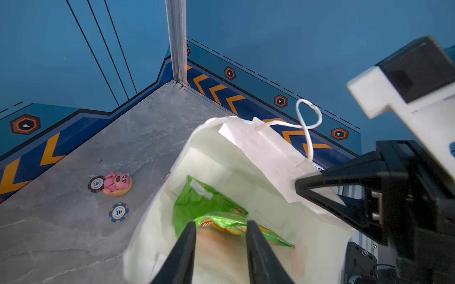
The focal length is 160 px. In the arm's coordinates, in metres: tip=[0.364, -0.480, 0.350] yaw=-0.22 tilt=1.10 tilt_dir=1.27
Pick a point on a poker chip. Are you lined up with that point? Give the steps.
Poker chip: pixel (119, 210)
Going straight down, the gripper lands at: (197, 255)
Offset right in the picture ≈ -0.190 m
Offset up in the picture ≈ 0.084 m
Picture right, in the arm's axes = (cos(yaw), sin(yaw)) = (cos(-0.22), sin(-0.22)) = (0.976, -0.218)
Picture up, in the arm's axes = (-sin(yaw), cos(yaw)) = (0.218, 0.976)
Move = offset right * picture right + offset up * picture up = -0.190 * (0.976, -0.218) + 0.084 * (0.218, 0.976) = (-0.167, 0.123) m
Target = tip + move = (0.364, -0.480) + (-0.167, 0.123) = (0.197, -0.357) m
Length of the move = sqrt((-0.167)^2 + 0.123^2) = 0.207 m
Lined up (within 0.02 m)? 0.207 >= 0.02, so no
